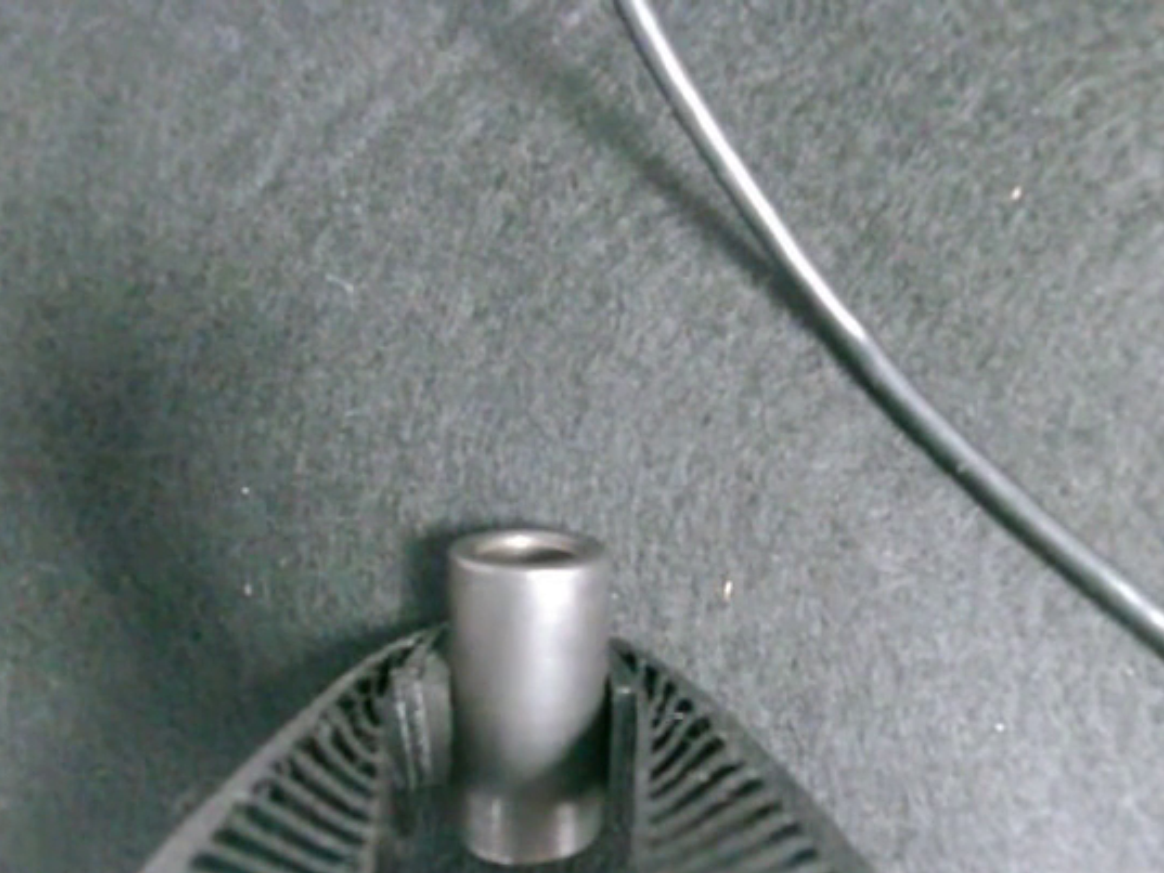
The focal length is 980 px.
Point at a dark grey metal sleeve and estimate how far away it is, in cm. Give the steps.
Location: (529, 590)
Endpoints: (528, 531), (528, 863)
Size in pixels = 863 - 531 = 332 px
Physical size: about 3.9 cm
Distance from the camera = focal length * physical size / size in pixels = 980 * 3.9 / 332 = 11.5 cm
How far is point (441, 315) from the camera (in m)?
0.135
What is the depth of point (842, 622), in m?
0.125
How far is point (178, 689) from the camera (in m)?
0.143
